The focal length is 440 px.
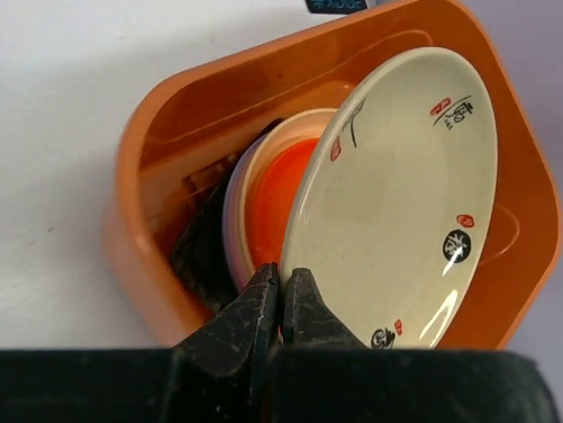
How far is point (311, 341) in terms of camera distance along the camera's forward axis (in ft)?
0.272

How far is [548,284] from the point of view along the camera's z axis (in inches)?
21.86

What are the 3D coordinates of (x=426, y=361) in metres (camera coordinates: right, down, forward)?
(0.011, 0.012, 0.033)

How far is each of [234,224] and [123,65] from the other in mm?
184

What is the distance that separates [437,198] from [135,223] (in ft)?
0.470

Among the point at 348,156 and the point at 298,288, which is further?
the point at 348,156

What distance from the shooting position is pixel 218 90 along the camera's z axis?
0.280 meters

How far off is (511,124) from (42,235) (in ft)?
1.408

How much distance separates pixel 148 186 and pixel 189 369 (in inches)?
13.07

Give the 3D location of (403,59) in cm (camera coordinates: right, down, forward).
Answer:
(4.3, -5.3, 15.3)

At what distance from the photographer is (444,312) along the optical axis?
223 millimetres

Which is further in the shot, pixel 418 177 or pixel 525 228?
pixel 525 228

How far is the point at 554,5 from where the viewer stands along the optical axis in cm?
47.8

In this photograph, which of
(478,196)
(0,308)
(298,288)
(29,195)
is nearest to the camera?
(298,288)

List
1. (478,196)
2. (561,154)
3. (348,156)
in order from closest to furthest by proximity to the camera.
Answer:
(348,156) < (478,196) < (561,154)

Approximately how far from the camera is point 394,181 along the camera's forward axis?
18.9cm

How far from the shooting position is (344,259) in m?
0.179

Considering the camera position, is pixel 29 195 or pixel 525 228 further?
pixel 525 228

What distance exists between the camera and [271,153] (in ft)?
1.115

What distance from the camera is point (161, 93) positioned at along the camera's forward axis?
22.1cm

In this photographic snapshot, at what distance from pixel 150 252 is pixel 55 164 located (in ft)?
0.624

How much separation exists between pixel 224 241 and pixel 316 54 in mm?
159

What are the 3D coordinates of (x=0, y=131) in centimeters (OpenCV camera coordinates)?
(-20.4, -5.8, 33.1)
